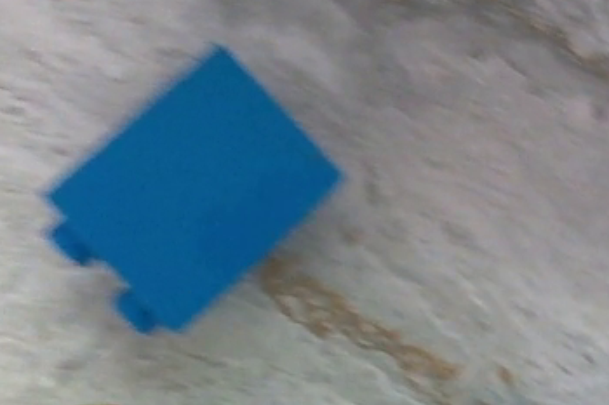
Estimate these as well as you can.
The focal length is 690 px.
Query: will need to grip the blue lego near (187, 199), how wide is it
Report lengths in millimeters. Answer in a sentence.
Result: To grasp the blue lego near (187, 199), the gripper must open about 38 mm.
